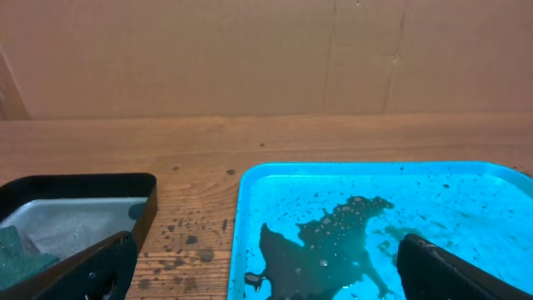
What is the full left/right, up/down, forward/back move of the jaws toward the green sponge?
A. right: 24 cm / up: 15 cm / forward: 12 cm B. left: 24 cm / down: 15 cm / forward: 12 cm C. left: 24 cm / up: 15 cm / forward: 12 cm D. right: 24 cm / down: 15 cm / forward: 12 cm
B
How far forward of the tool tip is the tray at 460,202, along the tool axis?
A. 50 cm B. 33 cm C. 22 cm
C
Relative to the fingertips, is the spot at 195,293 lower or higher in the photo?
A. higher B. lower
B
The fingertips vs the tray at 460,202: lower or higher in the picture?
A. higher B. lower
B
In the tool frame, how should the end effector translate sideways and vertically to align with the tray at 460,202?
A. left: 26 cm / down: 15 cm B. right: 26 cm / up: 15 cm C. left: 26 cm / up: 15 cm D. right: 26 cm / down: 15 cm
D
